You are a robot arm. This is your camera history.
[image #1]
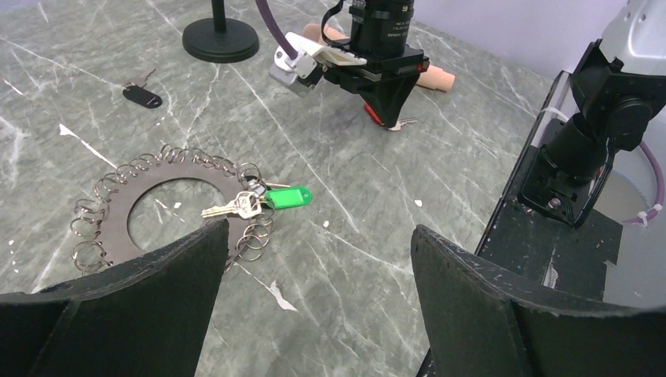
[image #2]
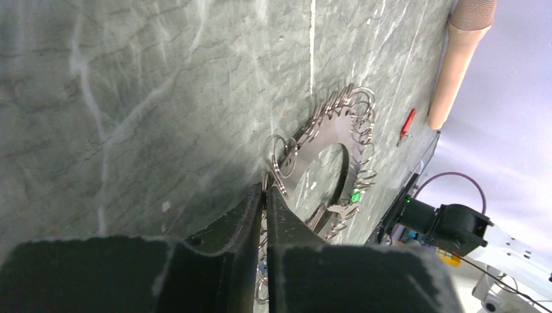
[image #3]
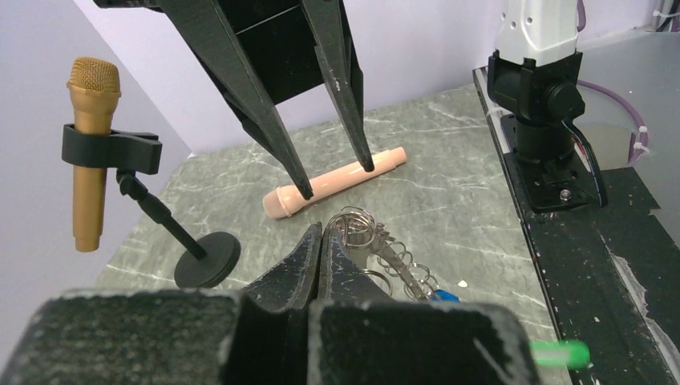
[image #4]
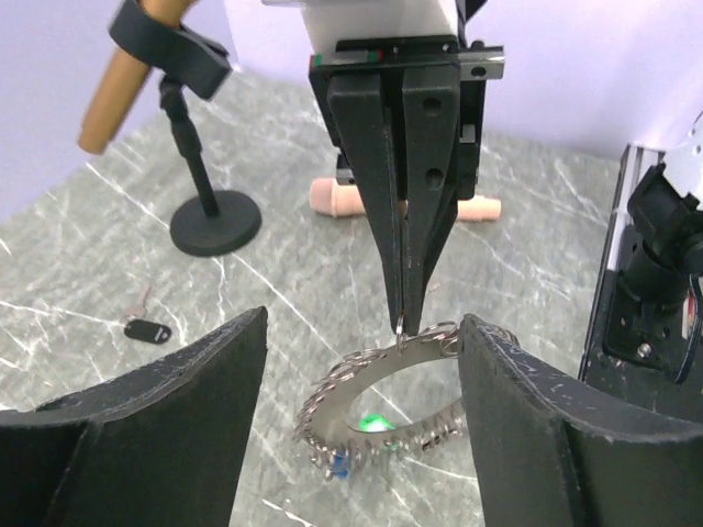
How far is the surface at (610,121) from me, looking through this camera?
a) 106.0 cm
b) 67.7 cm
b)
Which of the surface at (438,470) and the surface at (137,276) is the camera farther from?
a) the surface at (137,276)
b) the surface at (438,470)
a)
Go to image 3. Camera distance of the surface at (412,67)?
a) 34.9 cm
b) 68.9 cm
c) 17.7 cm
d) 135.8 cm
b)
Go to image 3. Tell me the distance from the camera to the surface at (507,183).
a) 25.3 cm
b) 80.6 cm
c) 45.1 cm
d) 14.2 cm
c)
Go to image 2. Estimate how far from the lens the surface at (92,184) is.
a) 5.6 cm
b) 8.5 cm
b)
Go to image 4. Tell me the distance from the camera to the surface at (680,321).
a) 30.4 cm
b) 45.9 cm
b)
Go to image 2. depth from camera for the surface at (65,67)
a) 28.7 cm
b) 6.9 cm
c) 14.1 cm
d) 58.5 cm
b)
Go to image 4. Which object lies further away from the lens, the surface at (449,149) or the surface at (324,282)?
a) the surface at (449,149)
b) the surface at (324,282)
b)
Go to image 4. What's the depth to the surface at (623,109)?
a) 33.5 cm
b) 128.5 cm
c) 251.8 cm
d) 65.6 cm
d)
